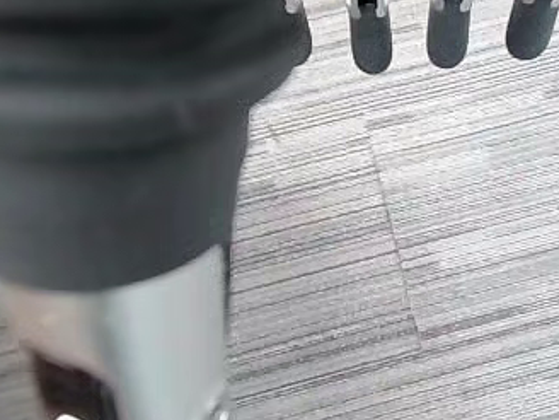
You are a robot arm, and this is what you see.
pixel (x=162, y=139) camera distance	6.3 cm
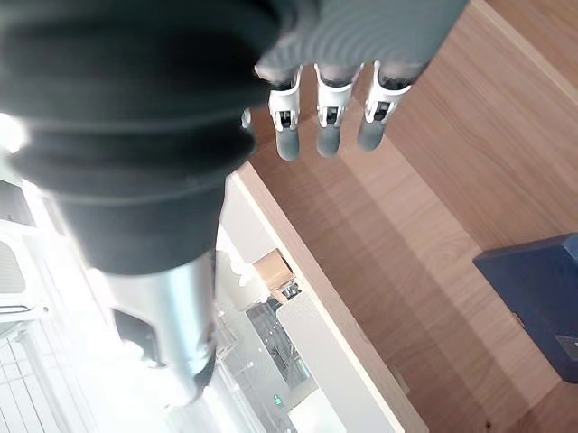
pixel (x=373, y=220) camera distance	43.1 cm
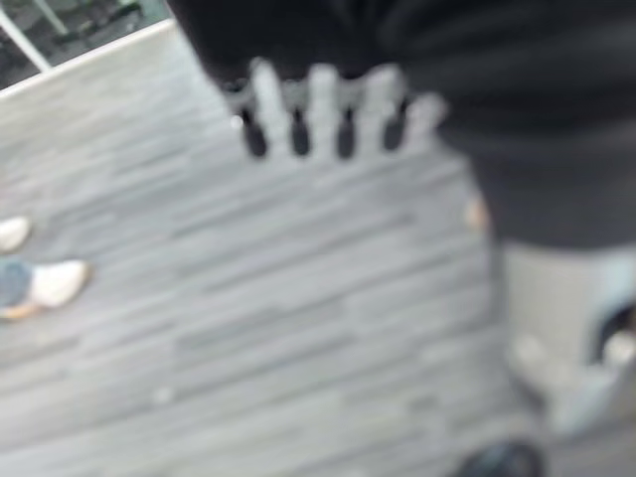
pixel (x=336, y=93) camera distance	13.1 cm
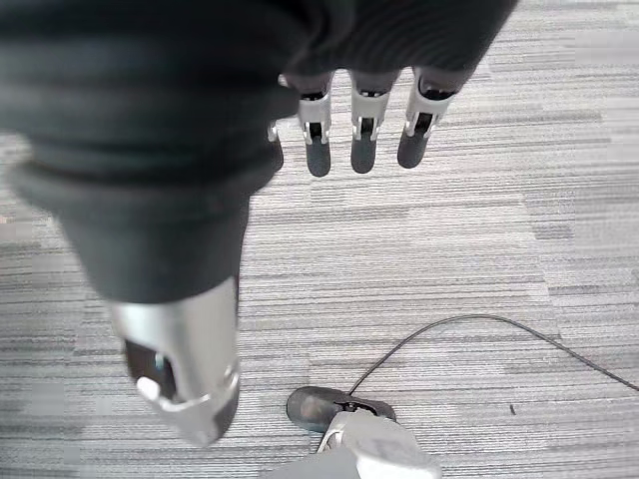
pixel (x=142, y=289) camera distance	6.4 cm
